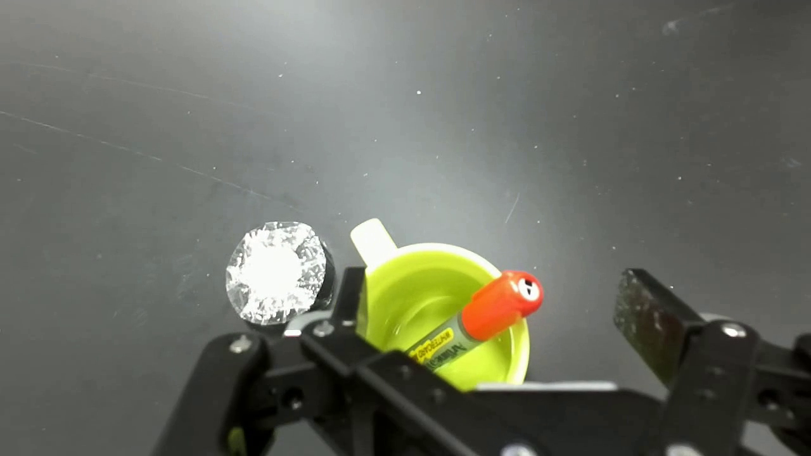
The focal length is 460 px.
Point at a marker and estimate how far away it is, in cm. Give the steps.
Pixel: (477, 317)
Edge pixels: (465, 306), (488, 340)
Apparent span = sqrt((488 - 465)**2 + (340 - 306)**2) = 41 px
True span ~ 1.7 cm
Distance from the camera = focal length * true span / apparent span = 460 * 1.7 / 41 = 19.1 cm
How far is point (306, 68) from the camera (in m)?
0.390
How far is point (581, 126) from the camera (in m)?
0.331
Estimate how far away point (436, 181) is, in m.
0.334
